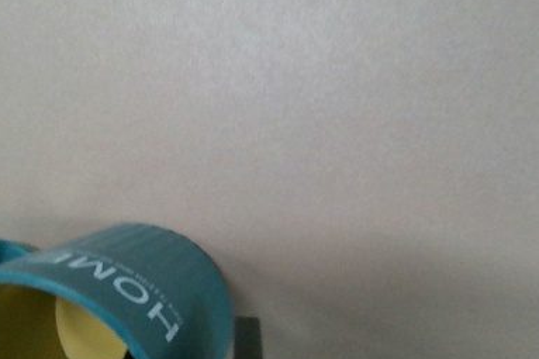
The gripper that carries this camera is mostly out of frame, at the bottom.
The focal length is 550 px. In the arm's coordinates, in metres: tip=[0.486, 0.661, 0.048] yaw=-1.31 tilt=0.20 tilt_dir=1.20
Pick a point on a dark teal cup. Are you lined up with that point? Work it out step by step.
Dark teal cup: pixel (124, 283)
Going straight down, the gripper lands at: (202, 349)
Offset right in the picture ~ -0.017 m
Offset up in the picture ~ 0.023 m
Picture right, in the arm's axes = (cos(yaw), sin(yaw)) = (cos(-1.31), sin(-1.31)) = (0.258, -0.966)
Picture up, in the arm's axes = (-sin(yaw), cos(yaw)) = (0.966, 0.258)
Move = offset right * picture right + offset up * picture up = -0.017 * (0.258, -0.966) + 0.023 * (0.966, 0.258) = (0.018, 0.022) m
Goal = tip + move = (0.486, 0.661) + (0.018, 0.022) = (0.504, 0.683) m
Distance to move = sqrt(0.018**2 + 0.022**2) = 0.028 m
Lined up (within 0.02 m)? 0.028 >= 0.02, so no
